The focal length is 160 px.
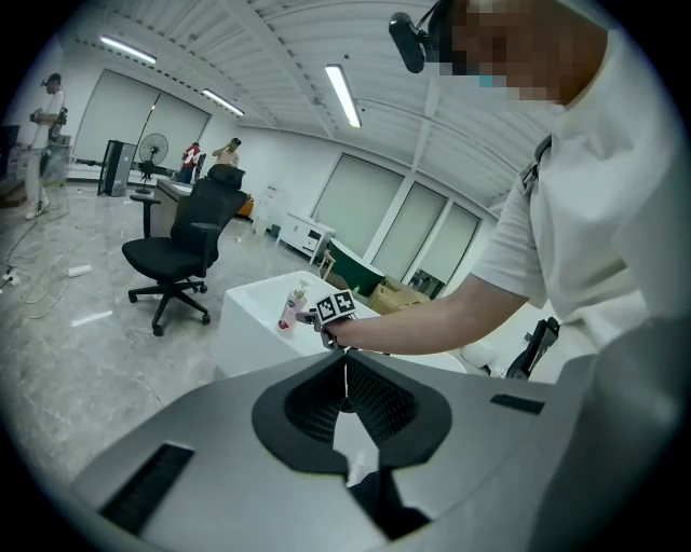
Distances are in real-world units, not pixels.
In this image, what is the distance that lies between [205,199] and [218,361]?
1.196 m

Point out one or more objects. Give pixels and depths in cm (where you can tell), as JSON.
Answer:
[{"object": "black office chair", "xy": [178, 254]}, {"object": "bottle", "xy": [288, 308], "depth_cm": 54.8}]

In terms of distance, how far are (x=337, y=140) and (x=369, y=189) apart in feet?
4.449

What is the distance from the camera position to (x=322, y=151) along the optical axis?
333.8 cm

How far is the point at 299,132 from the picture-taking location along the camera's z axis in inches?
126.17

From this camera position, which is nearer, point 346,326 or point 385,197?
point 346,326

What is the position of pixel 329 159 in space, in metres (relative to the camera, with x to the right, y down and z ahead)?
(-0.376, -2.734, 3.337)

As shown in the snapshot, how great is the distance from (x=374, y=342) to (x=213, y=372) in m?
1.042

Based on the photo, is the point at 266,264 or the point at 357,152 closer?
the point at 266,264

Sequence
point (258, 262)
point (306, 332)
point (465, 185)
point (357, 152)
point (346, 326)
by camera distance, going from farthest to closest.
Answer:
point (357, 152)
point (465, 185)
point (258, 262)
point (306, 332)
point (346, 326)

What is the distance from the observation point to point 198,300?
3.638 ft

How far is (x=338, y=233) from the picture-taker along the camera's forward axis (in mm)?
3638

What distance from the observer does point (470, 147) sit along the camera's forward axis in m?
1.647

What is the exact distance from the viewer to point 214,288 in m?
1.347

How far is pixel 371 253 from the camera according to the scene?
3.471m

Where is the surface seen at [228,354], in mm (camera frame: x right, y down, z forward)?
(-642, 432, 726)

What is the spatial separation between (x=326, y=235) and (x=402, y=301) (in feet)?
6.458

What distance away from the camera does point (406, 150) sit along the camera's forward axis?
103.62 inches
